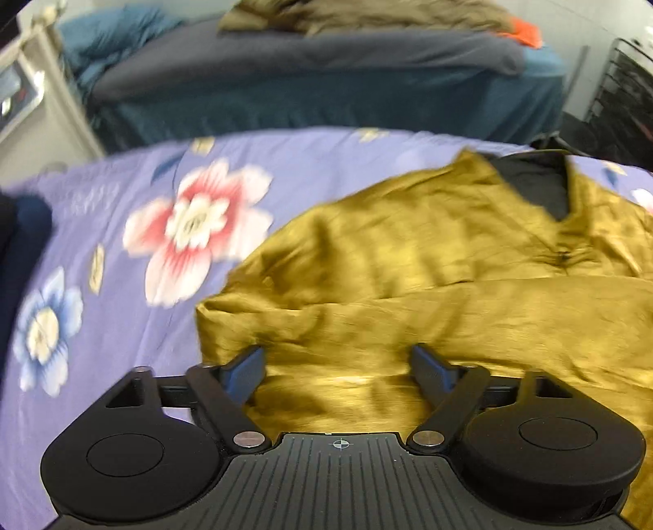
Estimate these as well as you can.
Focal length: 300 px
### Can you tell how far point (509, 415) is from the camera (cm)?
about 5.8 cm

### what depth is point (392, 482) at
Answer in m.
about 0.046 m

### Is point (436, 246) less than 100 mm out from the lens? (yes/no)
no

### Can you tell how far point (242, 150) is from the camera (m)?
about 0.311 m

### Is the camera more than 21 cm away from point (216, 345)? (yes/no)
no

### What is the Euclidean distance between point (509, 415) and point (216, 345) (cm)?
about 12.8 cm

